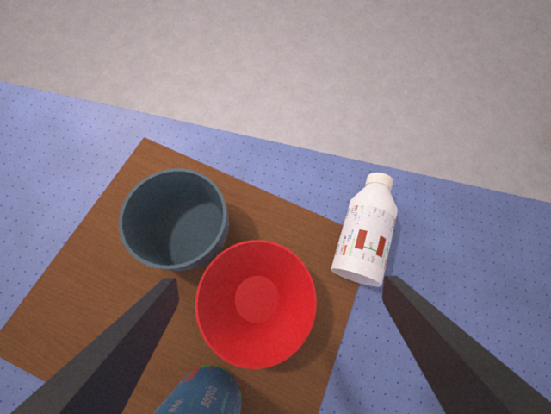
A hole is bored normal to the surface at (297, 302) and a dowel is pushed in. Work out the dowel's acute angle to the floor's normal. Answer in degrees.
About 57 degrees.
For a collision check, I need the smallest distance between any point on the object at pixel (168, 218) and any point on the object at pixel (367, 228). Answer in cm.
About 11.9 cm.
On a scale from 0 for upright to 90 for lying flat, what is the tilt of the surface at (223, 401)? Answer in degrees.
About 0 degrees.
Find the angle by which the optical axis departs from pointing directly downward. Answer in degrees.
About 19 degrees.
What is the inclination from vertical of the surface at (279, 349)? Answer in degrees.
About 30 degrees.
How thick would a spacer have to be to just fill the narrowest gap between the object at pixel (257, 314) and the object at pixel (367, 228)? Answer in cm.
About 3.6 cm.
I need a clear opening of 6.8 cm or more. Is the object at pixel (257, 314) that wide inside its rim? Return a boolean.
True
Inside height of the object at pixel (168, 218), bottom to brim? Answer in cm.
About 5.9 cm.
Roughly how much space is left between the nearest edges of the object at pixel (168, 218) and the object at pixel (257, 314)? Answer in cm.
About 0.6 cm.
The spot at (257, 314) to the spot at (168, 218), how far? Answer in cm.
About 15.2 cm.
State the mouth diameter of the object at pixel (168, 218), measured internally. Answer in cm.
About 9.4 cm.
